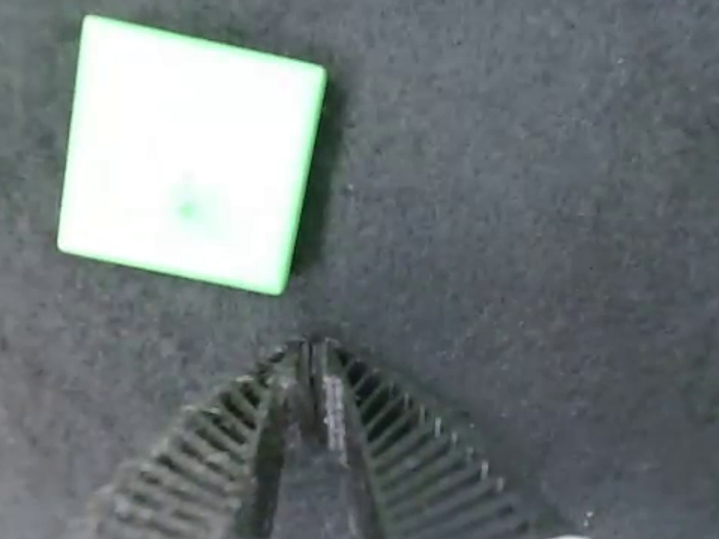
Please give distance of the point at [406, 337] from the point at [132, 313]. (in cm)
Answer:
approx. 4.8 centimeters
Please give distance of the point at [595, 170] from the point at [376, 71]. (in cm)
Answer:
approx. 4.0 centimeters
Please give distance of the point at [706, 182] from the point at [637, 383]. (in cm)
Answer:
approx. 3.7 centimeters
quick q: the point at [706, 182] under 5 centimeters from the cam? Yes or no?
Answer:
no
